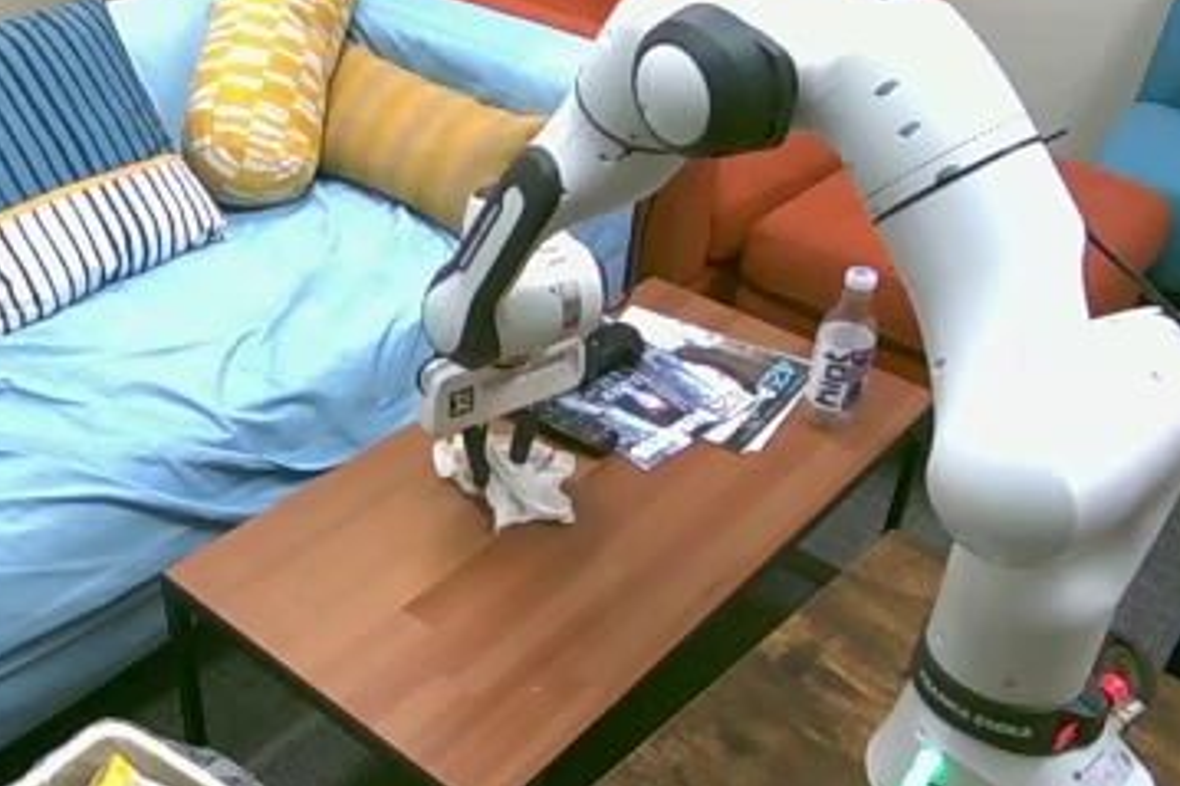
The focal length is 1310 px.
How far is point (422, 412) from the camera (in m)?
1.360
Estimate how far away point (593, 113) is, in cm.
102.6
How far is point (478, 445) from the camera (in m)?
1.413
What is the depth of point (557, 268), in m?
1.215
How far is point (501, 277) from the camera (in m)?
1.124
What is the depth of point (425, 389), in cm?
134.5
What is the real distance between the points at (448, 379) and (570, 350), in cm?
15.4
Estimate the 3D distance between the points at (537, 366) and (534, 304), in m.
0.209
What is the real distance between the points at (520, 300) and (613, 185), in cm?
17.5
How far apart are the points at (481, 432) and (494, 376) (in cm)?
6.9
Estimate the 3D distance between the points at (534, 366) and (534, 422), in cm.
7.5
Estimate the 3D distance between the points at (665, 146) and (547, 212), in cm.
10.9
